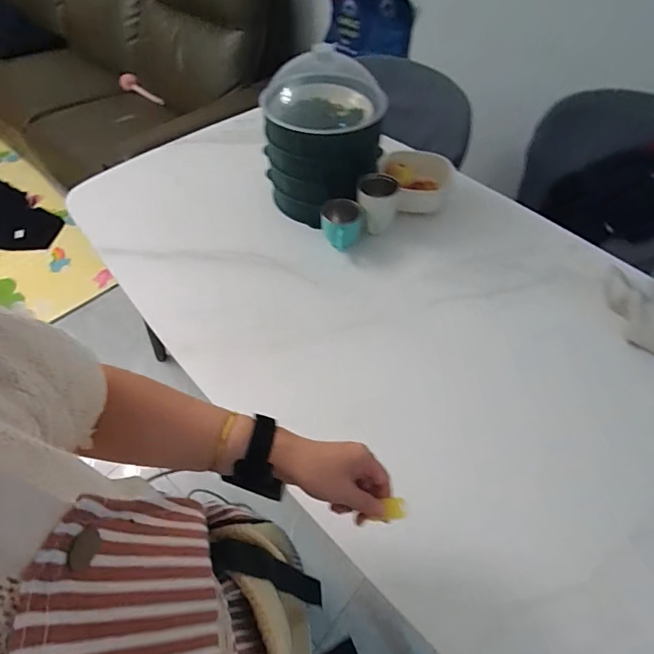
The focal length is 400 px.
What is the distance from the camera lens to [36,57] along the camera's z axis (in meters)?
1.734

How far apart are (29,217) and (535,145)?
6.971 feet

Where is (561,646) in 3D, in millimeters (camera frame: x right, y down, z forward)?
(262, 357, 452)

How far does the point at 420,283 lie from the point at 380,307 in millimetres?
94

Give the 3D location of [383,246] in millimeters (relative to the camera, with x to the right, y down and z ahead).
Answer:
(116, -165, 827)

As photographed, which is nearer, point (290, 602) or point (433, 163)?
point (290, 602)

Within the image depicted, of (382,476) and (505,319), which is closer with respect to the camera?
(382,476)

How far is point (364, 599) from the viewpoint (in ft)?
3.499

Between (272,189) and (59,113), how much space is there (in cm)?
122.8

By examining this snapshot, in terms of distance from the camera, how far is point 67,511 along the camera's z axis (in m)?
0.153

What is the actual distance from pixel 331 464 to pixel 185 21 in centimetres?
168.7

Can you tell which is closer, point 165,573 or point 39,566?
point 39,566

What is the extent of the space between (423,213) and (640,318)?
1.403ft

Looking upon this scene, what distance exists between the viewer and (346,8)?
48.79 inches

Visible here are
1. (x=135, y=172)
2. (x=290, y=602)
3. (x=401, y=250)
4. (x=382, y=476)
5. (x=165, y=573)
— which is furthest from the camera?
(x=135, y=172)

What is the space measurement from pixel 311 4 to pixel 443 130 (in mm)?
850

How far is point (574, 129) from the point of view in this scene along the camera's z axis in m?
1.089

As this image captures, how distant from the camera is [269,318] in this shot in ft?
2.528

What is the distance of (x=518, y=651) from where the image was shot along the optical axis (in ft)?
1.467

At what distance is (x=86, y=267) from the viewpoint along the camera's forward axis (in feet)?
5.814

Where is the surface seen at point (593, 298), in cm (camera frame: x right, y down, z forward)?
(48.5, -5.1, 73.8)

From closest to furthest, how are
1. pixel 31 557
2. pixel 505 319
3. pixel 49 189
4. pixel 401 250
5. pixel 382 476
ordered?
pixel 31 557 < pixel 382 476 < pixel 505 319 < pixel 401 250 < pixel 49 189

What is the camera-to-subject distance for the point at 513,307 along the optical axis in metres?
0.742
